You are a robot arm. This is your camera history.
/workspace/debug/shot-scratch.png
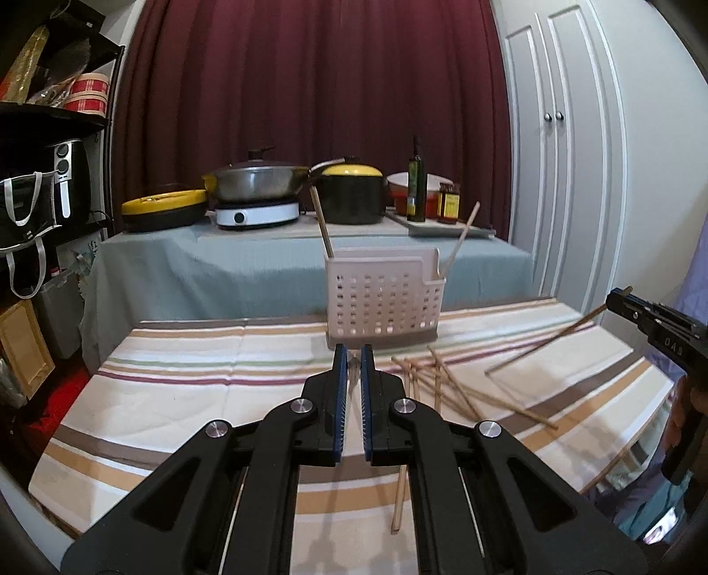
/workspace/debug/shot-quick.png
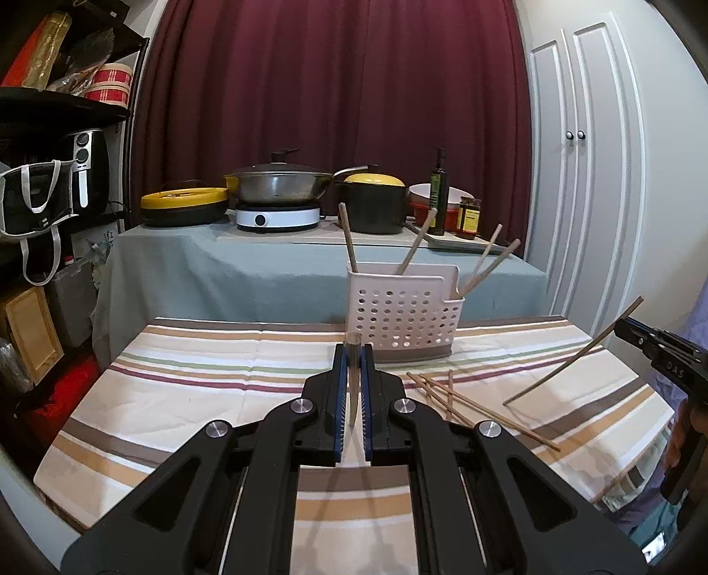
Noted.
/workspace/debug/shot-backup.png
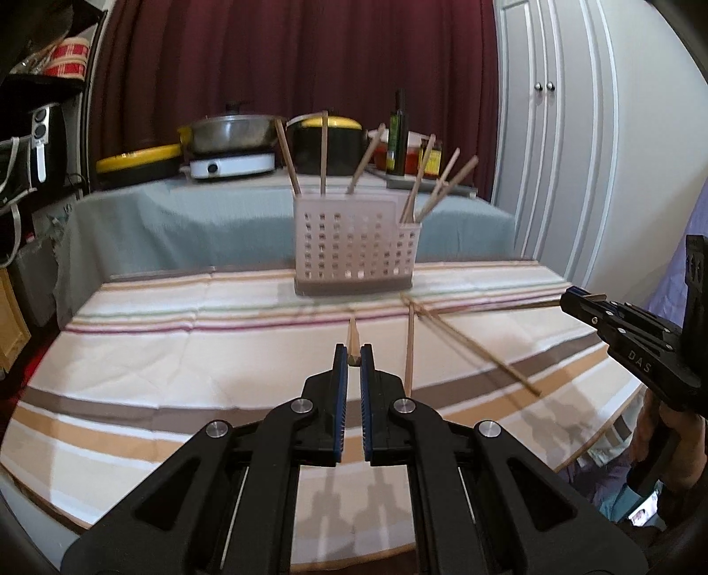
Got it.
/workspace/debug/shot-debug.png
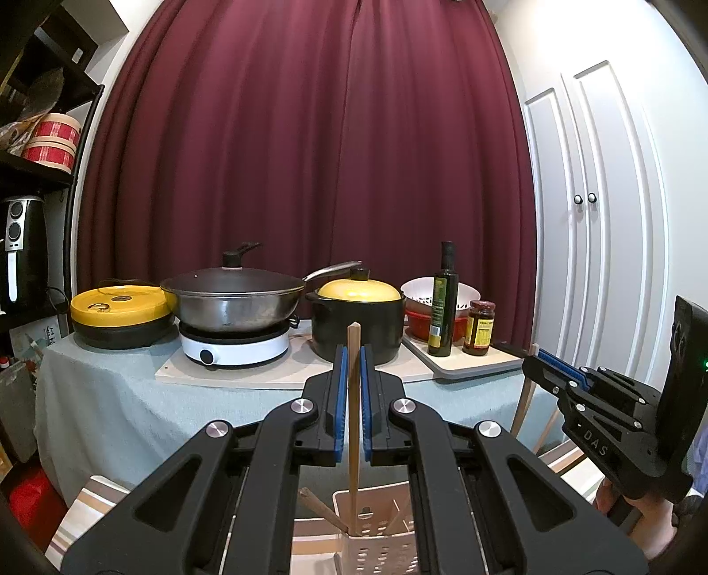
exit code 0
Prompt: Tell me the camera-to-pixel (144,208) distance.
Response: The depth is 71.8 cm.

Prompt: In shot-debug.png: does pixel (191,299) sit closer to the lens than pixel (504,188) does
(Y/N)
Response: Y

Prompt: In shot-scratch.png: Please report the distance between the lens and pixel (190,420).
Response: 25.0 cm, roughly.

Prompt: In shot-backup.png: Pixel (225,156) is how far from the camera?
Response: I'd say 56.4 cm.

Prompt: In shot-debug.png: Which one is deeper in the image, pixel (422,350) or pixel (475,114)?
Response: Pixel (475,114) sits farther back.

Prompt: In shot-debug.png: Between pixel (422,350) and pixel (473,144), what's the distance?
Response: Approximately 84.3 cm.

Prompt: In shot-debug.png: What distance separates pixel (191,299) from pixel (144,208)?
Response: Around 61.2 cm.

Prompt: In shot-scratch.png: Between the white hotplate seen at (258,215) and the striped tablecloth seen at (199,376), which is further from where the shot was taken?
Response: The white hotplate is further.

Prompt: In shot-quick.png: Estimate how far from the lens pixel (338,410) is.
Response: Approximately 8.3 cm.

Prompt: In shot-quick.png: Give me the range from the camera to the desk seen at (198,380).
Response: About 33.3 cm from the camera.

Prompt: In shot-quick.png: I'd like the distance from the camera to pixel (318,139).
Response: About 100.1 cm.

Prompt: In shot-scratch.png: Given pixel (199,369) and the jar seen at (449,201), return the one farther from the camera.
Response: The more distant is the jar seen at (449,201).

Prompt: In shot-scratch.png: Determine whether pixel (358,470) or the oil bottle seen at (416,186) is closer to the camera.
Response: Pixel (358,470), I think.

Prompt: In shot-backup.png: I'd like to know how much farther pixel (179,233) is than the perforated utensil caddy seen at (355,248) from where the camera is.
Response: Pixel (179,233) is farther by 14.1 cm.

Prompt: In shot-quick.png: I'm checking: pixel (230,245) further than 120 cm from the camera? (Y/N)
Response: N

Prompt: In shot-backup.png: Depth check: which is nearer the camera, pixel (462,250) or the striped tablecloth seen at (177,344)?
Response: the striped tablecloth seen at (177,344)

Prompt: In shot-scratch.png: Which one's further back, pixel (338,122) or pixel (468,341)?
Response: It's pixel (338,122).

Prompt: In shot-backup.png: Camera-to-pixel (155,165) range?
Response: That's 52.2 cm.

